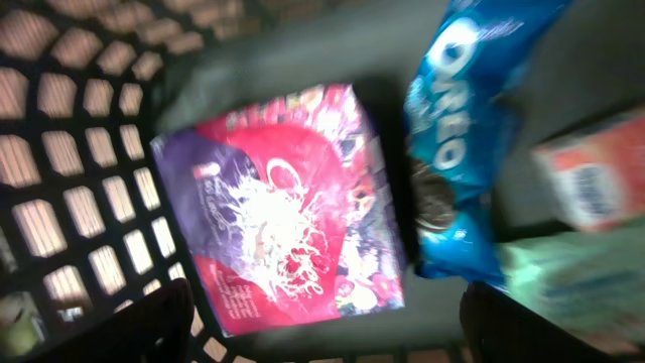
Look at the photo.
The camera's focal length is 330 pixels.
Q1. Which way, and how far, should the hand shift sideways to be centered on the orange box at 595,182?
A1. Right 15 cm.

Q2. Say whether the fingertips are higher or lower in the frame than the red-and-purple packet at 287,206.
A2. Lower.

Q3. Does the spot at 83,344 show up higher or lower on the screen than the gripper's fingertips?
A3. Lower.

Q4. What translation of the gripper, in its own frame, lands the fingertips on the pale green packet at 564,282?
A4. Right 14 cm, down 6 cm, forward 7 cm.

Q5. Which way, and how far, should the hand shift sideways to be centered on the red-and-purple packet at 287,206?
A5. Left 2 cm.

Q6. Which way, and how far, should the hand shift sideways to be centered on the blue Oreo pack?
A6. Right 7 cm.

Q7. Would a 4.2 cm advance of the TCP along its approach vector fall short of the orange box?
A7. Yes.

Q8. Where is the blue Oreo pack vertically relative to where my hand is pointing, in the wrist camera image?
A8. Up 2 cm.

